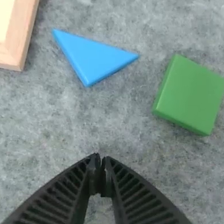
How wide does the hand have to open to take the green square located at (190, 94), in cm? Approximately 3.6 cm.
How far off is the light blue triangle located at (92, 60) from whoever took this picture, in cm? Roughly 13.5 cm from the viewpoint.
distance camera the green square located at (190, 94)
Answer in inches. It's roughly 5.6 in from the lens.
